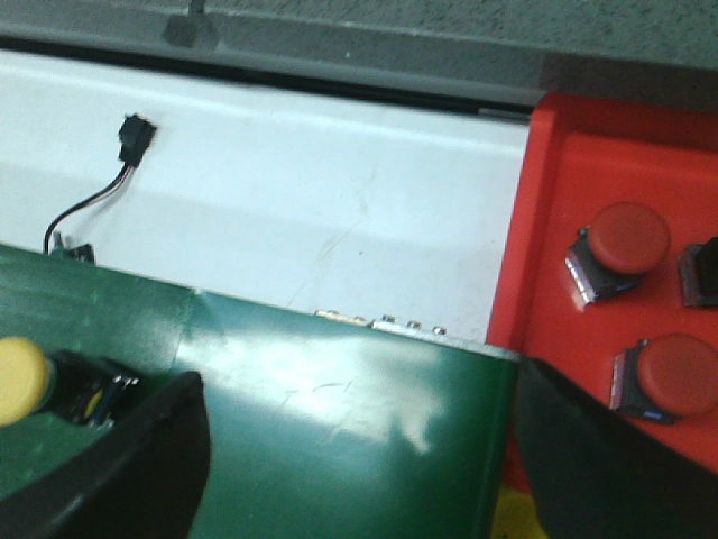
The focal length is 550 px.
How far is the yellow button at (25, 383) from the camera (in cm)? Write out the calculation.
True size ≈ 3.9 cm
Edge pixels: (25, 338), (25, 416)
Size in pixels = 416 - 338 = 78 px
Depth = focal length × true size / size in pixels = 550 × 3.9 / 78 = 27.5 cm
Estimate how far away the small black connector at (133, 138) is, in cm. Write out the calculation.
True size ≈ 3.5 cm
Edge pixels: (123, 159), (143, 119)
Size in pixels = √((143 - 123)² + (159 - 119)²) = 45 px
Depth = focal length × true size / size in pixels = 550 × 3.5 / 45 = 42.8 cm
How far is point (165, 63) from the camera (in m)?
0.45
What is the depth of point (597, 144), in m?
0.37
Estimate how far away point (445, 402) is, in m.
0.28
